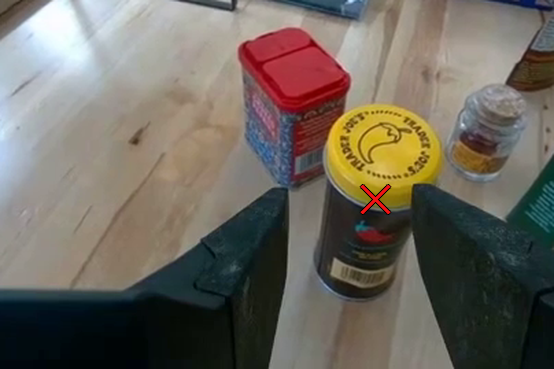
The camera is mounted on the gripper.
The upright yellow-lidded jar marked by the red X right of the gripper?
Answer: yes
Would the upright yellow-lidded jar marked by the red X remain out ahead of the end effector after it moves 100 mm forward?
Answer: no
